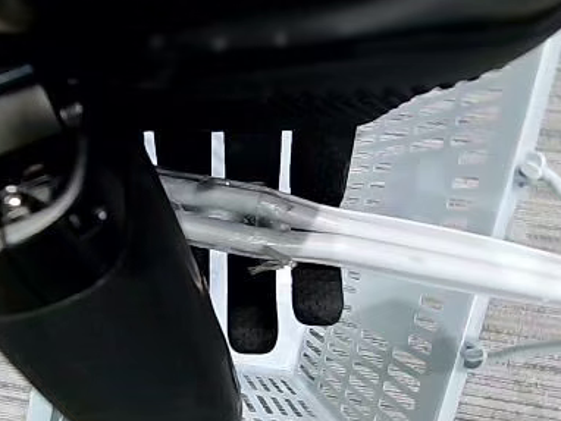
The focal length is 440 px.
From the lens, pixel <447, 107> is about 0.30 m away.
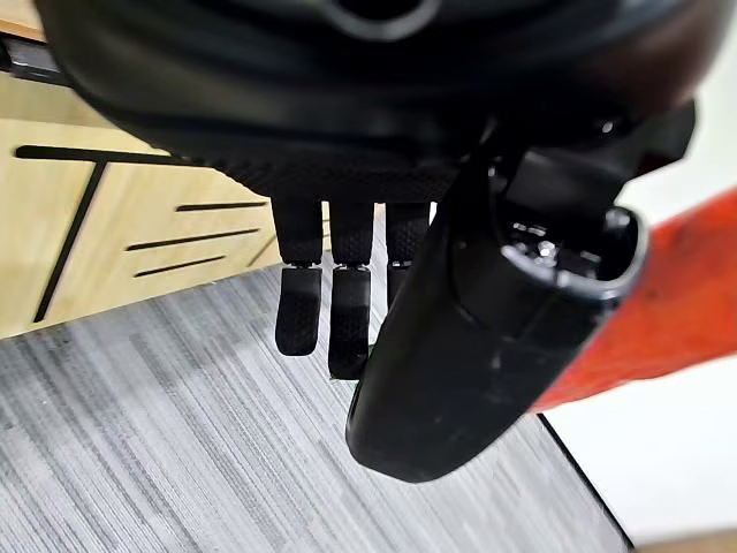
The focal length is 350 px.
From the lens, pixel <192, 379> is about 0.77 m away.
